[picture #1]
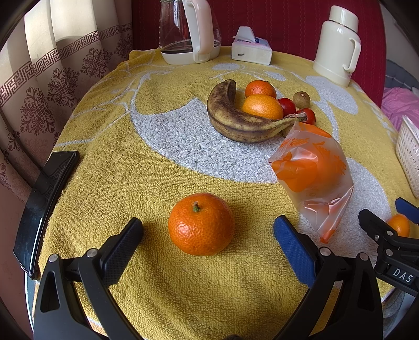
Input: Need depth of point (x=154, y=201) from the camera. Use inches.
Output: ~4.8 in
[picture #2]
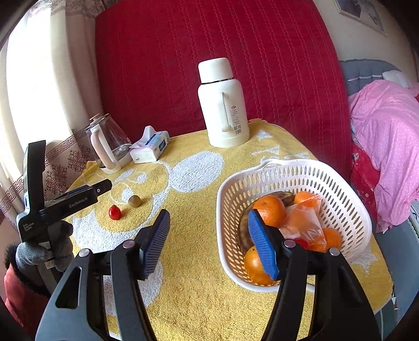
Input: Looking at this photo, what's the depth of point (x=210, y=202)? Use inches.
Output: ~11.2 in
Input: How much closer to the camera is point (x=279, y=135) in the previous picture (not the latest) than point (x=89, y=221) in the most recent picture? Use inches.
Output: 5.8 in
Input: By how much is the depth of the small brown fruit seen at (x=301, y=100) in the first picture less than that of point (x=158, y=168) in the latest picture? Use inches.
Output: 9.7 in
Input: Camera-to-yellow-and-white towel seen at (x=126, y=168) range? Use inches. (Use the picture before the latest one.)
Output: ~5.6 in
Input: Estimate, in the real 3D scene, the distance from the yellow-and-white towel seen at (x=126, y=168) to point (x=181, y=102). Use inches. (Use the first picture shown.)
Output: ~4.5 in
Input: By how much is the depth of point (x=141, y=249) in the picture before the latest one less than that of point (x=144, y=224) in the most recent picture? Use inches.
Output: 6.8 in
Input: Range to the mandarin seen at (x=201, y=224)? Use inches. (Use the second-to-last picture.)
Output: ~3.1 in
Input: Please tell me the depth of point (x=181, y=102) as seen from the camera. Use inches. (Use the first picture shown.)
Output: ~7.9 in
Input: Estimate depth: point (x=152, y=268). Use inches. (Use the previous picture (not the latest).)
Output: ~3.5 in
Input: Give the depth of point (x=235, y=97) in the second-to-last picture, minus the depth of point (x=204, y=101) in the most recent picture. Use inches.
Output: -7.8 in
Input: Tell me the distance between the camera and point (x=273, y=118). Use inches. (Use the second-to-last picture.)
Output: ~5.5 in
